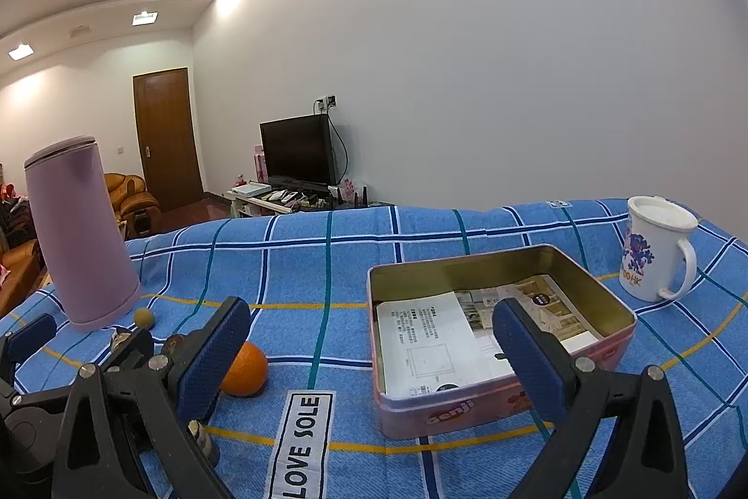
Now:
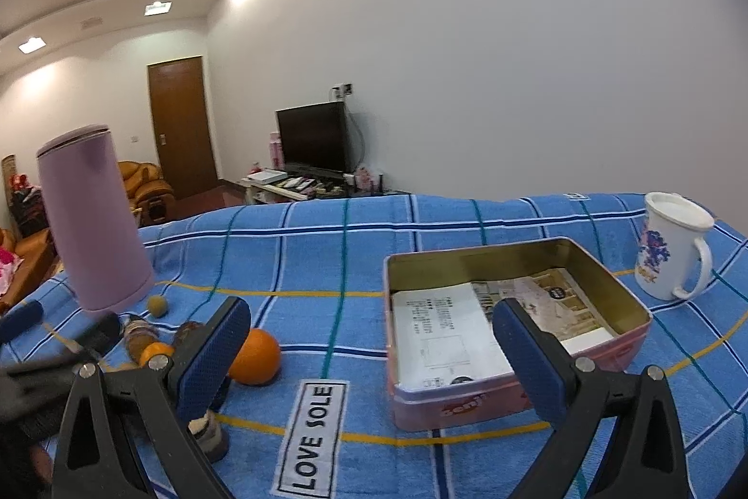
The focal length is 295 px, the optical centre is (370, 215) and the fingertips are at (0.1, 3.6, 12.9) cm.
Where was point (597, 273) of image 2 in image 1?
[581, 279]
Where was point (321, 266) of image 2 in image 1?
[305, 278]
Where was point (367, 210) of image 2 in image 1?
[351, 222]
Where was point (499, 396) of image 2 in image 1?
[485, 402]
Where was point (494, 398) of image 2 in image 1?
[481, 404]
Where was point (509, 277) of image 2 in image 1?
[493, 286]
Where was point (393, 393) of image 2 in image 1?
[380, 402]
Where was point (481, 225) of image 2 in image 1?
[463, 234]
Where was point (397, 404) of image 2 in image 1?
[384, 413]
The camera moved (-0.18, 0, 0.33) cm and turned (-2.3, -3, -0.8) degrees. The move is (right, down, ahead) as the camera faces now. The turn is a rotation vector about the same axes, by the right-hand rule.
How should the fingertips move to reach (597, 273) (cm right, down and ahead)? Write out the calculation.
Same point in image 1: (581, 279)
Lens distortion: too large to triangulate
Estimated depth ≈ 20.7 cm
Right of the camera ≈ 20.9 cm
Down from the camera ≈ 5.4 cm
Offset = (right, down, depth) - fingertips = (20.9, 5.4, 20.7) - (0.1, 3.6, 12.9) = (20.8, 1.8, 7.8) cm
Between the fingers? no
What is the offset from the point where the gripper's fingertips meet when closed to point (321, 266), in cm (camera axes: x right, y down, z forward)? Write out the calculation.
Same point in image 1: (305, 278)
Lens distortion: small
With the camera's turn undone = (305, 278) rotated by (2.3, 3, 0.8) degrees = (321, 264)
Disparity in y = 264 - 266 = -2 px, too small to triangulate
Estimated depth ≈ 31.8 cm
Right of the camera ≈ -5.4 cm
Down from the camera ≈ 5.6 cm
Offset = (right, down, depth) - fingertips = (-5.4, 5.6, 31.8) - (0.1, 3.6, 12.9) = (-5.5, 2.0, 18.9) cm
Between the fingers? no
